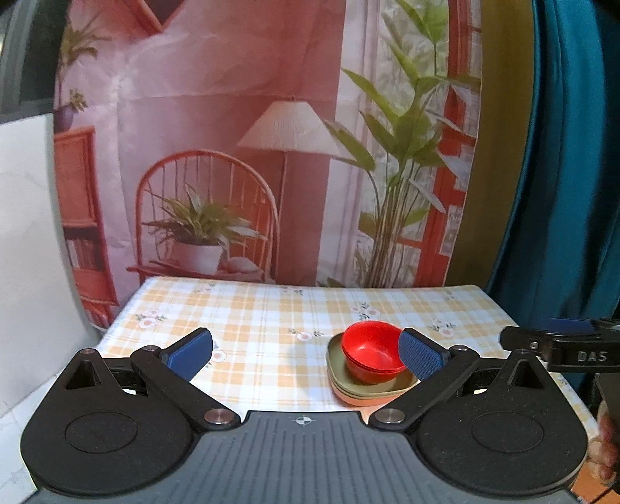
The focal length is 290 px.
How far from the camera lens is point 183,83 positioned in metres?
0.57

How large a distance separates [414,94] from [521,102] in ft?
1.39

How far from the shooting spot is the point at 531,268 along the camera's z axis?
0.58 meters

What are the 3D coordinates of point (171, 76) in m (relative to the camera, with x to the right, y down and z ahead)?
(-0.328, -0.459, 0.557)

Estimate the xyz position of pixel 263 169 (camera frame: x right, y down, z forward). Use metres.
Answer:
(-0.097, -0.223, 0.674)

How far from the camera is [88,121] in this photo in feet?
1.89

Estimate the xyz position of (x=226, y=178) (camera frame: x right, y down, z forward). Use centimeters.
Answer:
(-19.0, -20.6, 67.9)

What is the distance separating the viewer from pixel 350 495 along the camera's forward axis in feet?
0.12

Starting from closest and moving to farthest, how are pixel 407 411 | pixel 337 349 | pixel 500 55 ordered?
pixel 407 411, pixel 337 349, pixel 500 55

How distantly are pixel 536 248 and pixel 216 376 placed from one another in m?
0.78

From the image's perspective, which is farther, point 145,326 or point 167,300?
point 167,300

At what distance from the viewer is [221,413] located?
0.200 ft

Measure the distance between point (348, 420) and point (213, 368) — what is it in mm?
441

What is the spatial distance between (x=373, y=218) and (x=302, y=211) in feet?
0.60

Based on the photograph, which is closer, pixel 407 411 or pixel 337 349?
pixel 407 411

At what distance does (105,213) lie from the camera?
0.70 meters

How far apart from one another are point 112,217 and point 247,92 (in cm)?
51.7

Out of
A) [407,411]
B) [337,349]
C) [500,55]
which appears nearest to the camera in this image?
[407,411]

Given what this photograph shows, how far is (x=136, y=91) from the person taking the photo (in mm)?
563

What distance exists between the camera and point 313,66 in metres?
0.56

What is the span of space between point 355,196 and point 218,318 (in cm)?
43.6

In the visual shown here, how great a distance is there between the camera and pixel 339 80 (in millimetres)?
580

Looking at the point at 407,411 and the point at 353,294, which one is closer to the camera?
the point at 407,411
